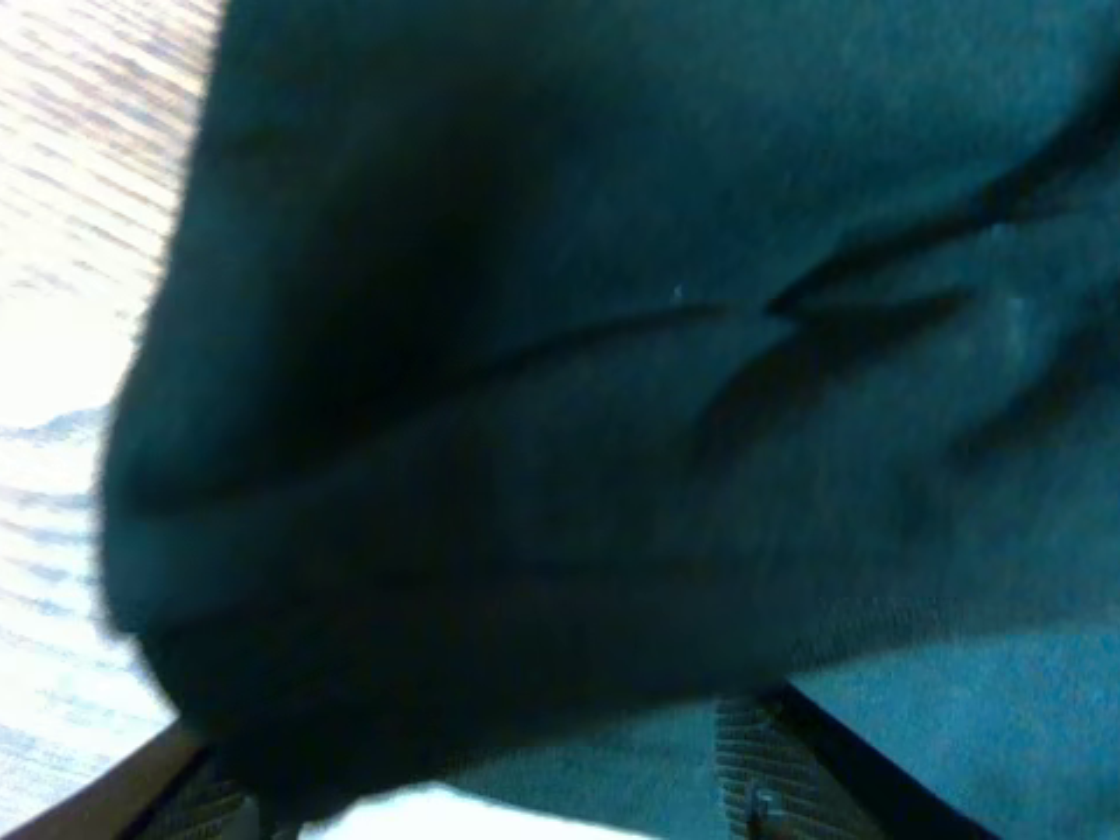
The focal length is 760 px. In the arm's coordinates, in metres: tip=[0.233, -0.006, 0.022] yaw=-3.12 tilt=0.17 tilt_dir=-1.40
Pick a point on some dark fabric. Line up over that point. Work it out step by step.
Dark fabric: at (698, 369)
Going straight down, the gripper lands at: (520, 613)
Offset right in the image ≈ 0.026 m
Offset up in the image ≈ 0.035 m
Image right, in the arm's axes = (cos(yaw), sin(yaw)) = (cos(-3.12), sin(-3.12)) = (-1.000, -0.022)
Image up, in the arm's axes = (-sin(yaw), cos(yaw)) = (0.022, -1.000)
Move = offset right × image right + offset up × image up = 0.026 × (-1.000, -0.022) + 0.035 × (0.022, -1.000) = (-0.025, -0.036) m
Goal = tip + move = (0.233, -0.006) + (-0.025, -0.036) = (0.208, -0.042) m
Distance to move = √((-0.025)² + (-0.036)²) = 0.044 m
Lined up to begin with (within 0.02 m)? 0.044 ≥ 0.02, so no
